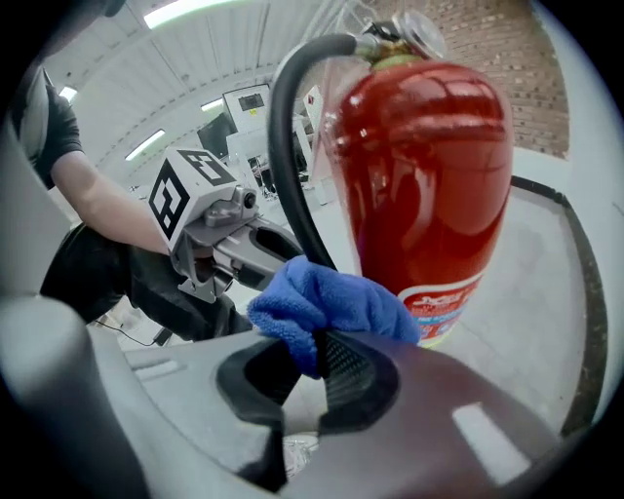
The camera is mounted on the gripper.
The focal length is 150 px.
Prompt: Find the depth of the spot at pixel column 270, row 230. Roughly is fine.
Response: 16 cm

Prompt: how about the spot at pixel column 294, row 354, is it farther than 20 cm from the camera
Write 1 for yes and 0 for no.
Response: 0

Prompt: How far off is the spot at pixel column 257, row 135 from the spot at pixel column 221, row 134? Roughly is fine.
Response: 75 cm

Prompt: Relative to the spot at pixel column 221, row 249, how far back does the spot at pixel column 262, row 129 sit? Roughly is fine.
Response: 72 cm

Prompt: Which is nearer to the camera, would you say: the spot at pixel column 221, row 134 or the spot at pixel column 241, row 248?
Response: the spot at pixel column 241, row 248

Prompt: What's the length of the vector from the spot at pixel column 221, row 249 to the spot at pixel column 270, row 230? Roughly is fine.
Response: 6 cm

